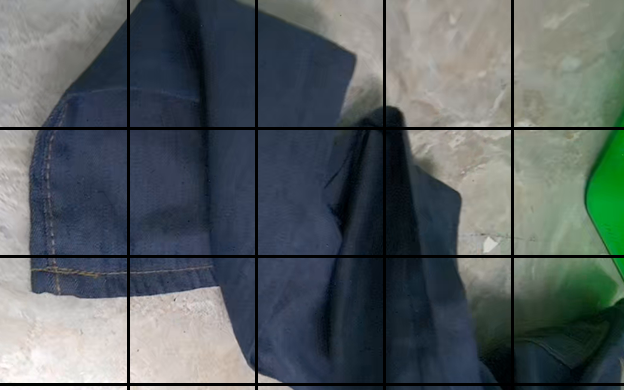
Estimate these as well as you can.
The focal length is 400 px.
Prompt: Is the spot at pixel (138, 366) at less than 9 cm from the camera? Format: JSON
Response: {"value": false}

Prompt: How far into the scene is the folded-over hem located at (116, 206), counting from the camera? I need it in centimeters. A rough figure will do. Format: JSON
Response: {"value_cm": 20}

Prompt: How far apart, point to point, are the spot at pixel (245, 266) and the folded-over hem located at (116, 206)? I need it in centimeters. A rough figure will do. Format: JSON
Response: {"value_cm": 8}

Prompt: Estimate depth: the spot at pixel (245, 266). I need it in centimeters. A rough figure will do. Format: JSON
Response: {"value_cm": 23}

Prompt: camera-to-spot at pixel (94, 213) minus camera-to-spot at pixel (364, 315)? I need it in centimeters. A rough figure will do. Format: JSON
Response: {"value_cm": -6}

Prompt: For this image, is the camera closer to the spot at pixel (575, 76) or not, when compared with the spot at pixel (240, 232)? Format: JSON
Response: {"value": false}

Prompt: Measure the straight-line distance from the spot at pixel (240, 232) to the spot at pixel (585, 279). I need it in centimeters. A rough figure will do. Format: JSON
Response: {"value_cm": 47}

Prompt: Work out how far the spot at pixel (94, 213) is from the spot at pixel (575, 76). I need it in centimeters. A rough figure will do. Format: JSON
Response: {"value_cm": 47}

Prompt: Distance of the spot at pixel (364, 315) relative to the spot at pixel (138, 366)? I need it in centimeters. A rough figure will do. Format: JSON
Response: {"value_cm": 14}

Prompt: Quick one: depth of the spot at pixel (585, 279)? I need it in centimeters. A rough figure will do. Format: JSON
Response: {"value_cm": 54}

